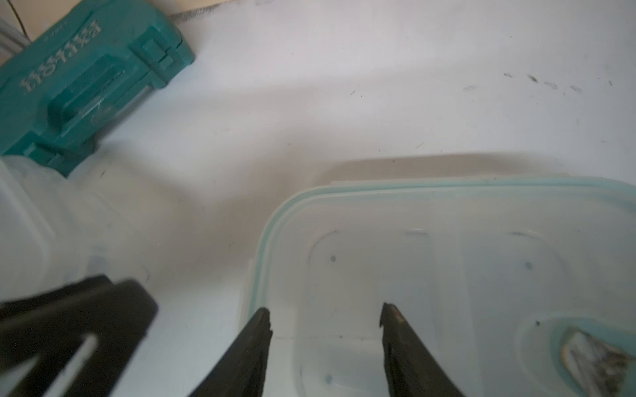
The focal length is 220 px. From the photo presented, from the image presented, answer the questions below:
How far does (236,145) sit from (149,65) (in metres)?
0.17

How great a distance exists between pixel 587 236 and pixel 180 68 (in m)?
0.46

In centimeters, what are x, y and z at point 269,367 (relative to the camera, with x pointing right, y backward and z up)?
(-4.0, -16.5, -11.9)

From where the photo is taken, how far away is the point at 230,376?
0.206 ft

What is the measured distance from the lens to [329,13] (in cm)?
31.0

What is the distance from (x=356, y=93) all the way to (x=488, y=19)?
168 millimetres

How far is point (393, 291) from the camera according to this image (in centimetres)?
16.7

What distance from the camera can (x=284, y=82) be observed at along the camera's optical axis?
275mm

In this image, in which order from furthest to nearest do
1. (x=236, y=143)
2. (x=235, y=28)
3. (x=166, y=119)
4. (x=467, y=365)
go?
(x=235, y=28) > (x=166, y=119) > (x=236, y=143) > (x=467, y=365)

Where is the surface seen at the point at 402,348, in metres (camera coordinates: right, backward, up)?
(0.027, -0.076, -0.049)

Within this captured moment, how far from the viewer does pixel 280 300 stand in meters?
0.18

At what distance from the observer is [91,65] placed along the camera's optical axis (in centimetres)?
26.8

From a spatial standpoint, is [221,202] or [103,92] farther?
[103,92]

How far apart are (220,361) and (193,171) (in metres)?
0.23

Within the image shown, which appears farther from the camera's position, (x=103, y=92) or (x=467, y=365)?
(x=103, y=92)

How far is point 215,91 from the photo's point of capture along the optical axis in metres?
0.29

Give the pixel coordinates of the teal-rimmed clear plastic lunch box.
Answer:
[447, 206]

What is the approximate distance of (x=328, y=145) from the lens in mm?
227
